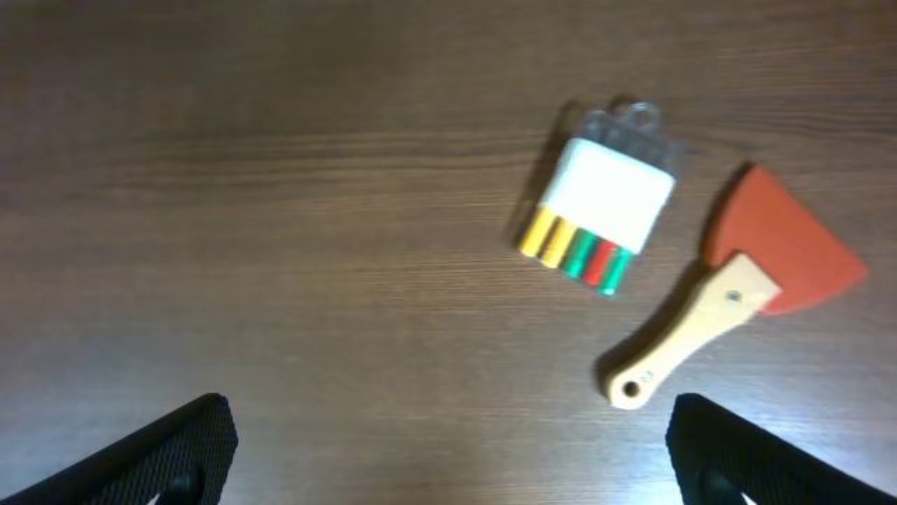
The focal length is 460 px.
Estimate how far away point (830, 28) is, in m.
0.310
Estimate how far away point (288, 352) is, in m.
0.342
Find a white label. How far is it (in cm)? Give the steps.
Location: (608, 191)
Edges: (558, 168), (657, 216)
Size in the image = sqrt((657 - 558)^2 + (216 - 168)^2) = 110 px
Physical size: about 7.0 cm
Distance = focal length * physical size / size in the image = 460 * 7.0 / 110 = 29.3 cm
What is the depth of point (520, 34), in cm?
33.4
